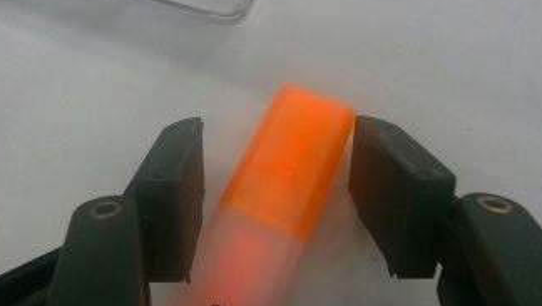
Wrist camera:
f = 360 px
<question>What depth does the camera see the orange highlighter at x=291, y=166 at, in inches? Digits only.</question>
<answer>3.7</answer>
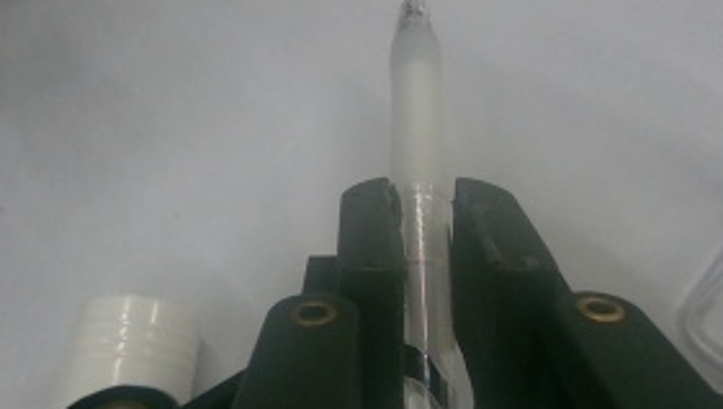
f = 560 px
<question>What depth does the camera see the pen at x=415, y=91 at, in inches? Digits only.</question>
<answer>4.4</answer>
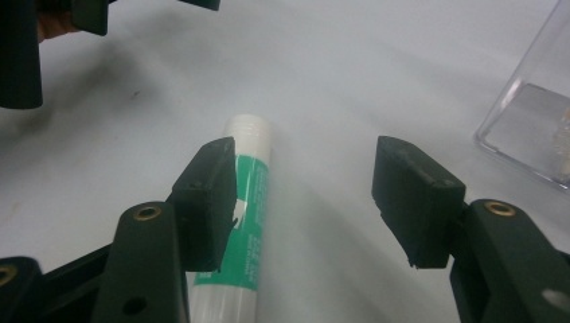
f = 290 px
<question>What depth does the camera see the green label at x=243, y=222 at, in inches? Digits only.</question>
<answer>4.7</answer>
